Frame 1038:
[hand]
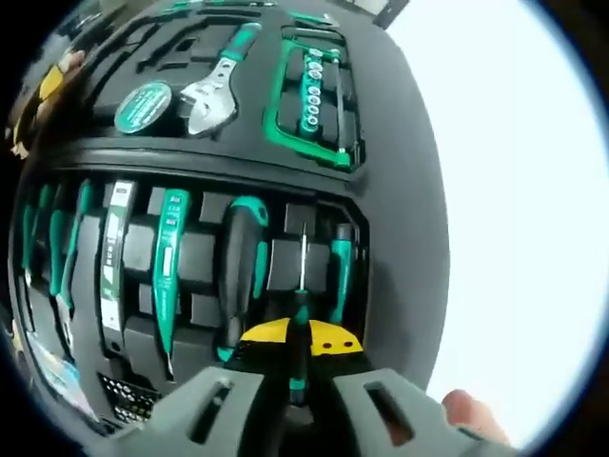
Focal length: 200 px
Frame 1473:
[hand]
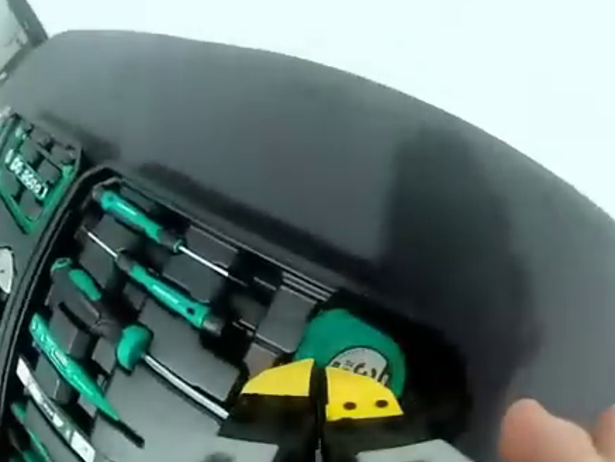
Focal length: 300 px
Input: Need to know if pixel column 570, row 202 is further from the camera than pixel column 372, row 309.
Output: yes
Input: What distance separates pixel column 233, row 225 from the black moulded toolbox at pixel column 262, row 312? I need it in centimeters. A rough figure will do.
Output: 5
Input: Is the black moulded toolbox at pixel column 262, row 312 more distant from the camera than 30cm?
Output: no
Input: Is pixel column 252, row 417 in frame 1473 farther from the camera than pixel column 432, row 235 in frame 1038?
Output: no
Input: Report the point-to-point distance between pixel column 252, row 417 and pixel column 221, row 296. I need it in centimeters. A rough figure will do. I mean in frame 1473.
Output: 9
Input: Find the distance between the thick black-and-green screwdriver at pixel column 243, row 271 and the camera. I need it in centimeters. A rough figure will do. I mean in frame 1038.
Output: 11
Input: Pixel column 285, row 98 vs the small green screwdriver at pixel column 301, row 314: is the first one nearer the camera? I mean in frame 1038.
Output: no
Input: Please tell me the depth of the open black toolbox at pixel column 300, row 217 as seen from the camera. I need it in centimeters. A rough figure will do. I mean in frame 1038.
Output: 14
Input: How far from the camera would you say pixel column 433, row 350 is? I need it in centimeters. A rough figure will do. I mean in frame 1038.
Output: 20
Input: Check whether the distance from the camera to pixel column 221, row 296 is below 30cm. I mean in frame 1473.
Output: yes
